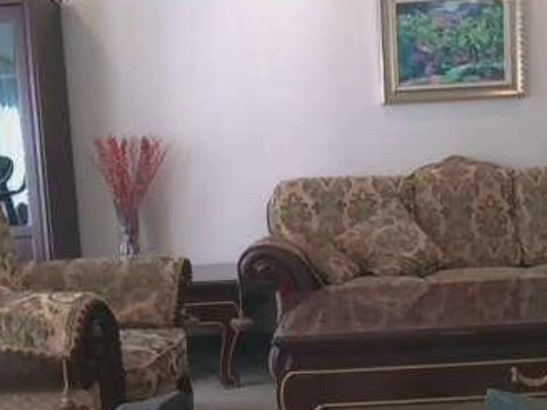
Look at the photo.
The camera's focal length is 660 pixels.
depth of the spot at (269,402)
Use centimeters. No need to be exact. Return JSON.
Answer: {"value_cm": 267}
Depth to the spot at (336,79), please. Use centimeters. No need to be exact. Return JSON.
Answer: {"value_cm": 374}
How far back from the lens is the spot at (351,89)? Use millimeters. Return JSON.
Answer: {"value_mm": 3740}
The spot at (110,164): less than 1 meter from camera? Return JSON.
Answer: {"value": false}
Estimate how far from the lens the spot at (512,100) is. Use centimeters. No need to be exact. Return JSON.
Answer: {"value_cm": 368}
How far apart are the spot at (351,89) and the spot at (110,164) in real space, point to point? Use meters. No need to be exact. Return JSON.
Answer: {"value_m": 1.38}
